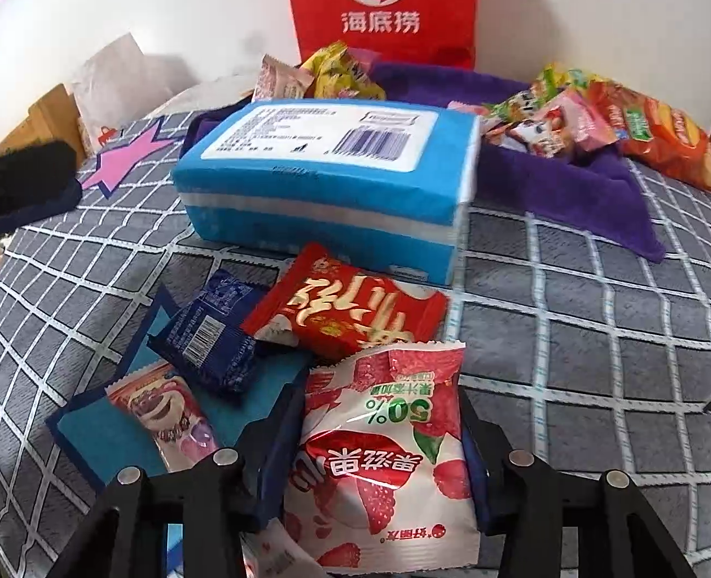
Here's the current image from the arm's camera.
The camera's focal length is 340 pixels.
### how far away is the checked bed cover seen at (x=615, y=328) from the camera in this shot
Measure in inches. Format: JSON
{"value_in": 5}

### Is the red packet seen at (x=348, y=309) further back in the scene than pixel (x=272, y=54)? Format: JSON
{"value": false}

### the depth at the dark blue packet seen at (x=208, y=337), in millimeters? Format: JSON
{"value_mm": 137}

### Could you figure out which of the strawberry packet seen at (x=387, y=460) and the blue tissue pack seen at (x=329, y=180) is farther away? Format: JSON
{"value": "blue tissue pack"}

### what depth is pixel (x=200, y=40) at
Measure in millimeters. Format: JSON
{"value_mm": 460}

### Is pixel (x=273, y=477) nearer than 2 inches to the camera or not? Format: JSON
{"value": false}

